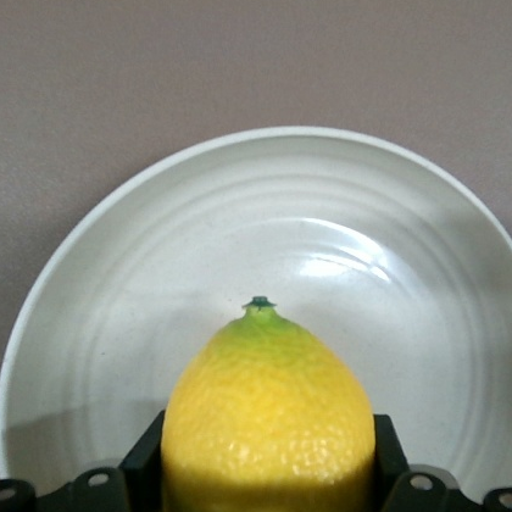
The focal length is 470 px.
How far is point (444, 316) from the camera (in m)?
0.18
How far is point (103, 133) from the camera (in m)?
0.16
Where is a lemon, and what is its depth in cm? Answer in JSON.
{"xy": [268, 440], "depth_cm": 10.7}
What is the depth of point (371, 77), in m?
0.18
